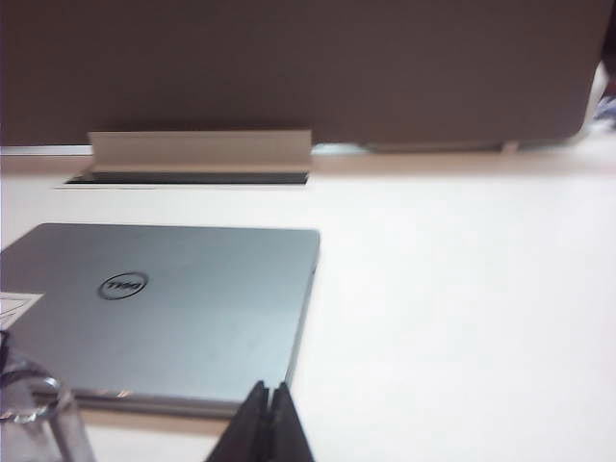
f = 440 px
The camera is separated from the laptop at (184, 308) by 35 cm.
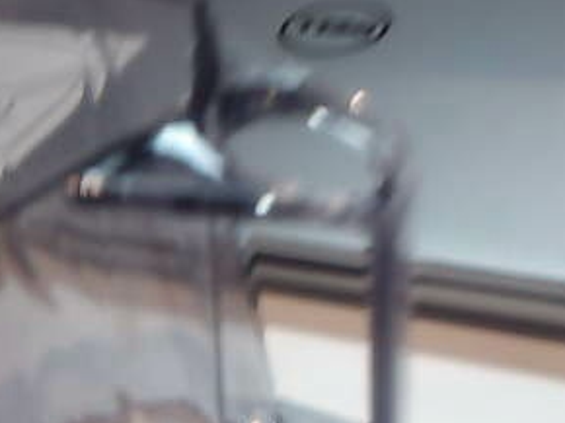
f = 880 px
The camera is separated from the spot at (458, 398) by 20 cm.
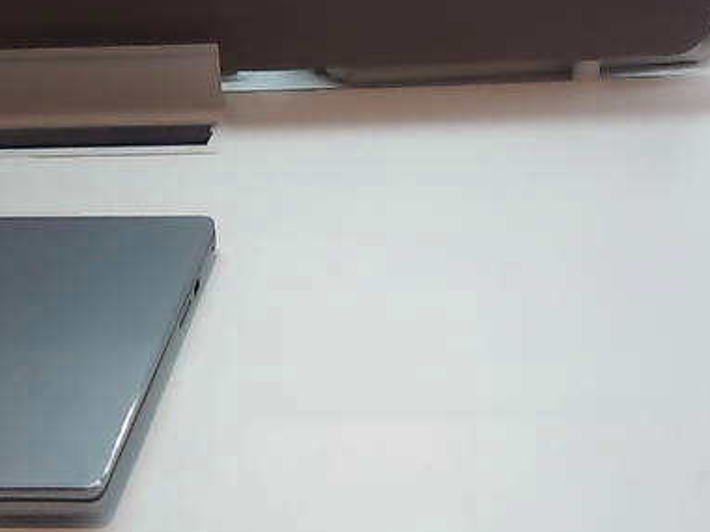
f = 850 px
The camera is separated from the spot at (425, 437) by 35 cm.
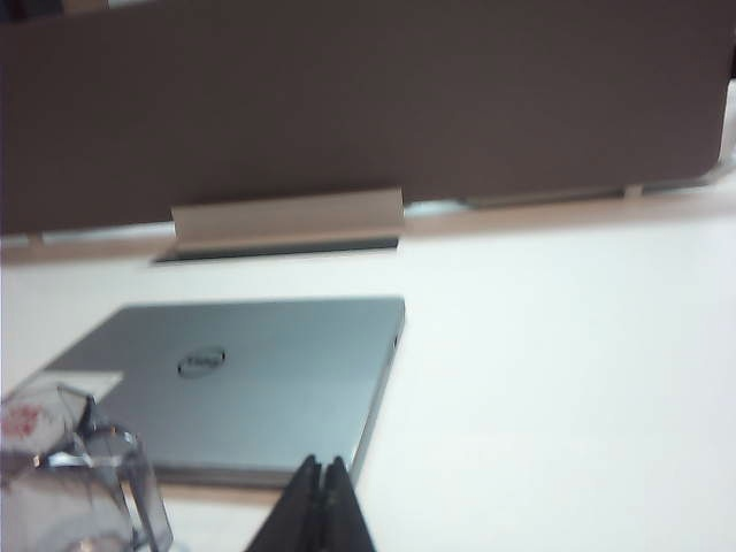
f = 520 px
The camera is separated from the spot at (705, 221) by 63 cm.
